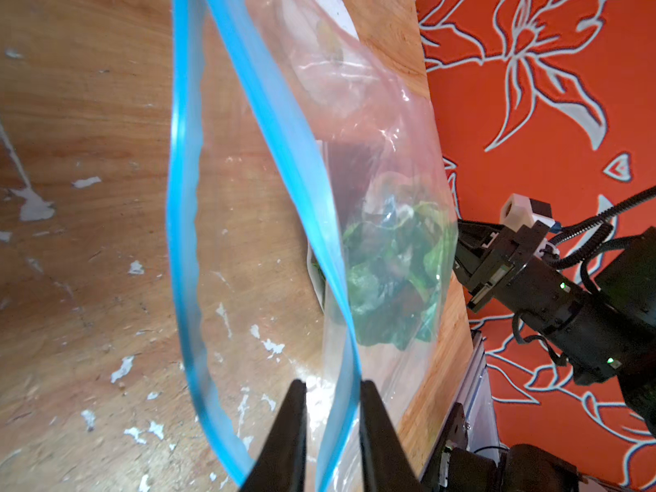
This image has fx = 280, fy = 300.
[request] Give me the range from the camera to pixel column 545, row 141.
[reply] 48 cm, roughly.
[request] What's the depth of pixel column 10, row 47 in this frame?
[reply] 12 cm, roughly.
[request] what is distance of pixel column 120, row 46 to the camera
[reply] 14 cm, roughly.
[request] Give the depth of pixel column 73, row 209 relative to the camera.
[reply] It's 13 cm away.
[request] Find the depth of pixel column 607, row 285.
[reply] Pixel column 607, row 285 sits about 24 cm away.
